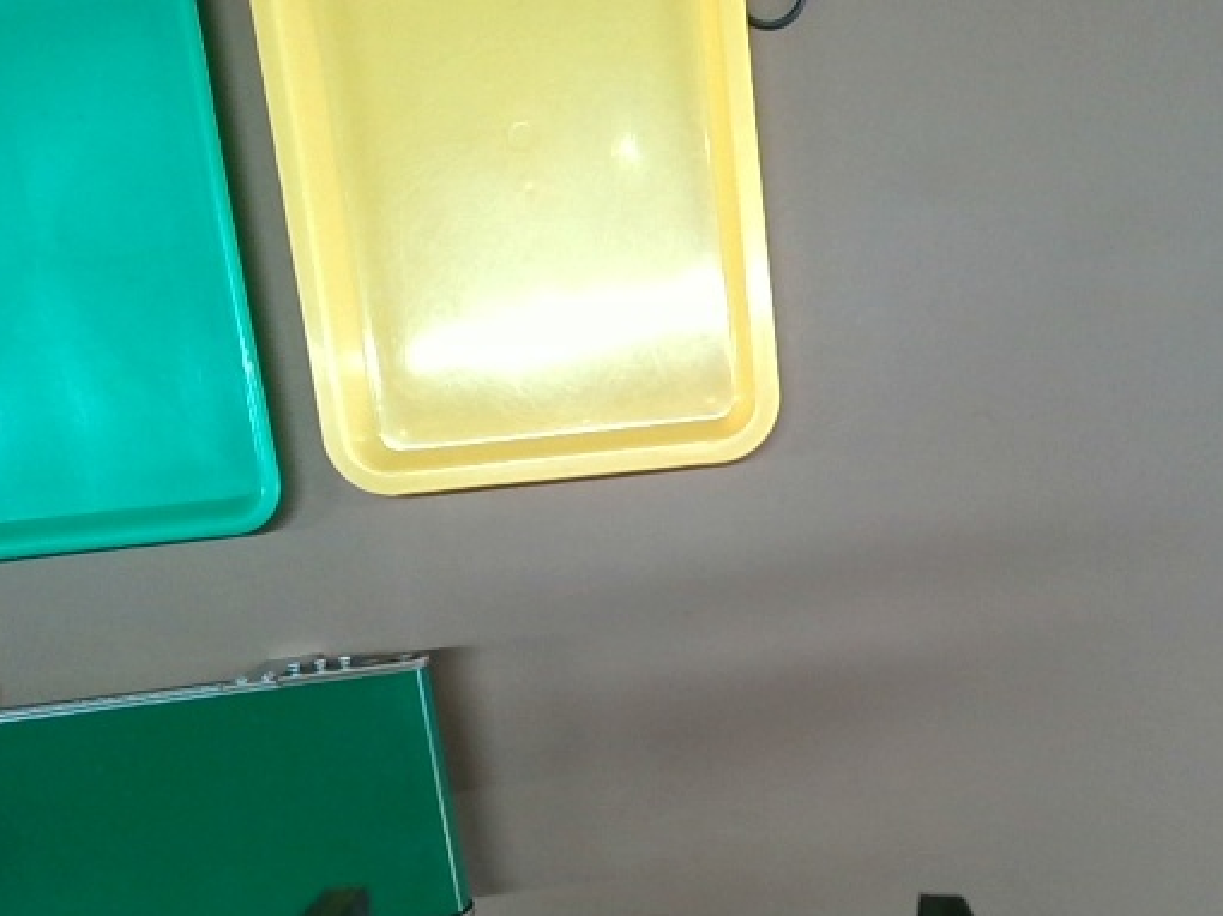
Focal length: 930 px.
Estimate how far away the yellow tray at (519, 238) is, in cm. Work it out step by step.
True span: about 26.4 cm
Edge pixels: (293, 251), (764, 208)
Apparent span = sqrt((764 - 293)^2 + (251 - 208)^2) = 473 px
Depth = focal length * true span / apparent span = 930 * 26.4 / 473 = 51.9 cm
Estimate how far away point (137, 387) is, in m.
0.552
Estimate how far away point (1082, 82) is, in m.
0.534
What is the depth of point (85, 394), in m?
0.552
